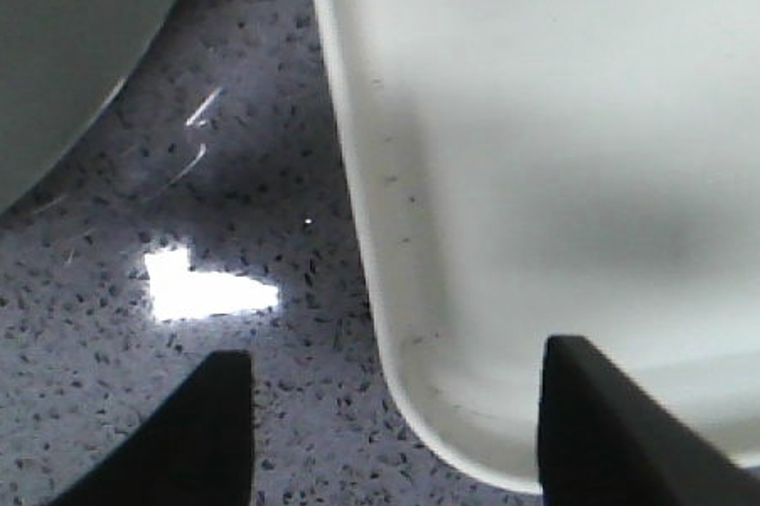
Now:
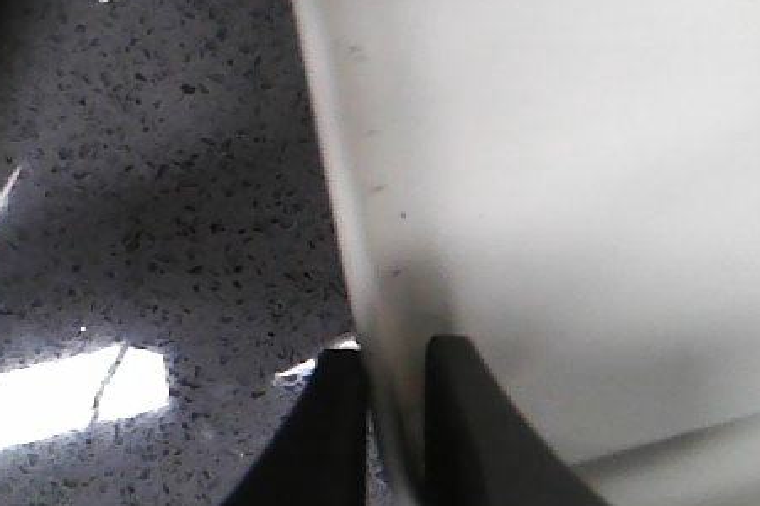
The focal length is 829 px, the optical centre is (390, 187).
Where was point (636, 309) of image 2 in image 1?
out of view
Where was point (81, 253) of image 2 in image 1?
[314, 137]
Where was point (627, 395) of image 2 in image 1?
out of view
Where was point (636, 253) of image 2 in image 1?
out of view
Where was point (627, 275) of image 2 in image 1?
out of view
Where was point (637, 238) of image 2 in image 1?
out of view
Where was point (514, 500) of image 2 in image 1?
on the gripper
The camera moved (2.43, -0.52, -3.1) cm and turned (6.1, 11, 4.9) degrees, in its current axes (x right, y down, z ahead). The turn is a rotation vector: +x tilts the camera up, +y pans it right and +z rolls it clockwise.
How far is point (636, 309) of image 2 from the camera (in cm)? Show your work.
In image 1: out of view, so can't triangulate
Depth ≈ 14.2 cm
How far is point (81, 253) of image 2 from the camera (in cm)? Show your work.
In image 1: (314, 137)
Lens distortion: small
With the camera's turn undone = (314, 137) rotated by (-6.1, -11, -4.9) degrees = (148, 239)
Shift in x = 148 − 81 = 67 px
Pixels from centre = 148 − 390 = -242 px
Depth = (focal length × move right − pixels from centre × move ahead) ÷ shift = (829 × 2.43 − (-242) × (-3.1)) ÷ 67 = (2014.47 − 750.2) ÷ 67 = 1264.27 ÷ 67 = 18.9 cm
